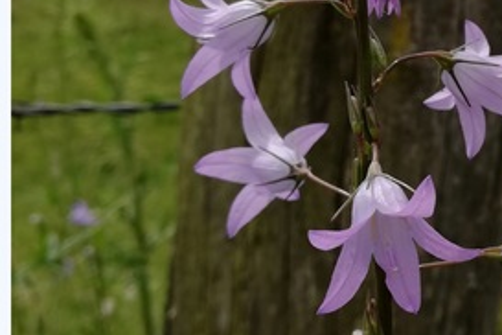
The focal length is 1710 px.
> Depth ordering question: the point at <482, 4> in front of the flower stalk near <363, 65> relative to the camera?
No.
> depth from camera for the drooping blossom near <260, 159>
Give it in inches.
18.7 in.
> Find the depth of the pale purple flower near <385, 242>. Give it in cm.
42.7 cm.
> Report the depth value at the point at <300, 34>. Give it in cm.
63.1 cm.
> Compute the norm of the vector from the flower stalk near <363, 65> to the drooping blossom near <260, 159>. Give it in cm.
6.1 cm.
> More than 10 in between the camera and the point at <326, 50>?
Yes.
